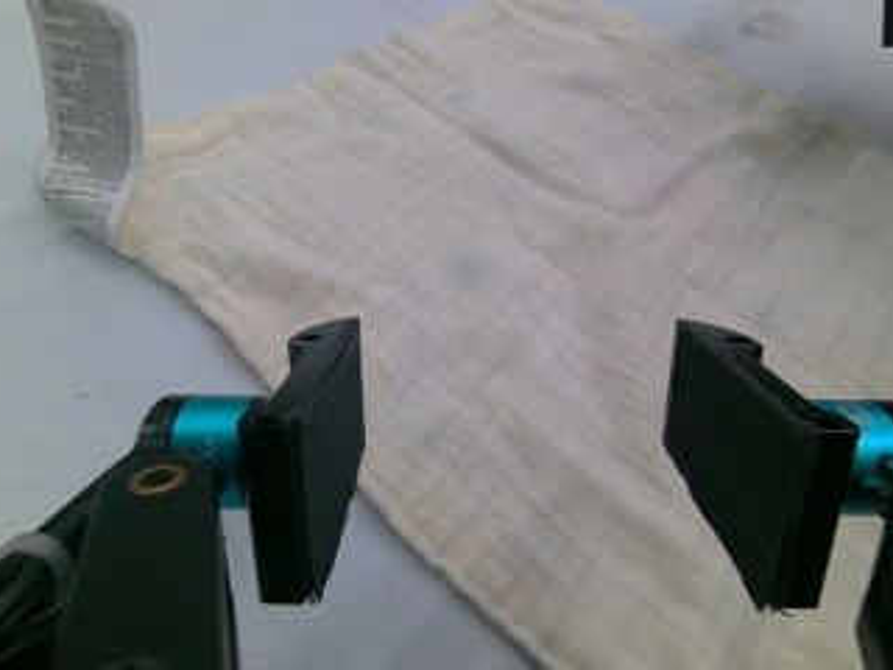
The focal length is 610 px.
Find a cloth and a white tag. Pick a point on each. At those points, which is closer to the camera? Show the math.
Cloth: at (520, 188), depth: about 24.6 cm
White tag: at (90, 168), depth: about 19.3 cm
Depths: 19.3 < 24.6
Closer: white tag
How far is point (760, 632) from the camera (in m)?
0.157
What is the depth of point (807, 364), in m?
0.214
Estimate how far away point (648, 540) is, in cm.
16.7
